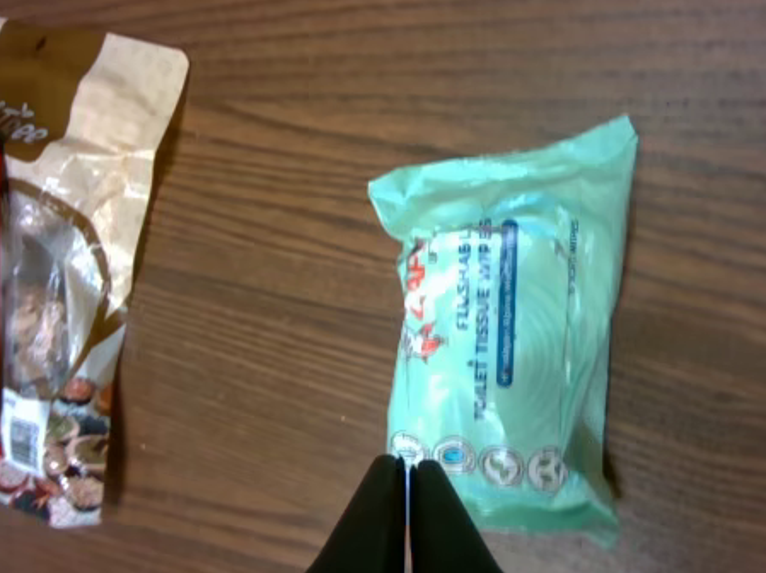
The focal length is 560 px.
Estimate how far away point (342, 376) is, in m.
0.215
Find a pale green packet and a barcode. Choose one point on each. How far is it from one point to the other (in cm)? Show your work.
Pale green packet: at (507, 224), depth ≈ 16.2 cm
Barcode: at (26, 430), depth ≈ 24.3 cm
Offset across the image ≈ 21.6 cm
Depth offset = 24.3 − 16.2 = 8.1 cm
Total distance = √(offset across the image² + depth offset²) = √(21.6² + 8.1²) = 23.1 cm
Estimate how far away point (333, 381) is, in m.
0.217
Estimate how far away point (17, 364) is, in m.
0.241
